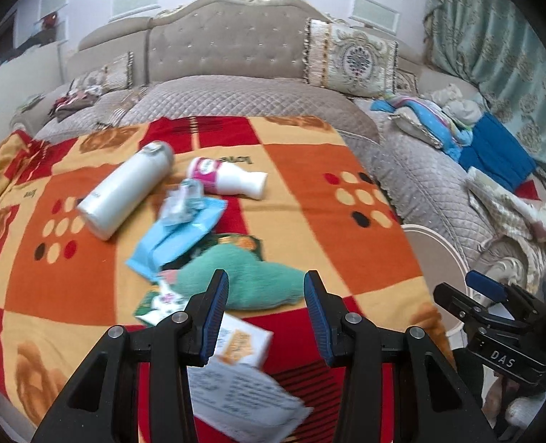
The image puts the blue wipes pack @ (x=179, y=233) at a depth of twenty-two centimetres.
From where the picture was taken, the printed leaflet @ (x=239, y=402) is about twelve centimetres away.
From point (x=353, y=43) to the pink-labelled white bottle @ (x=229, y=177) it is one hundred forty-two centimetres.
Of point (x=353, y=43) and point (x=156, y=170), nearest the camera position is point (x=156, y=170).
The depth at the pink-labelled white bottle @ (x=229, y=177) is twenty-nine centimetres.
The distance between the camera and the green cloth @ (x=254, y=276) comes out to nineteen centimetres.
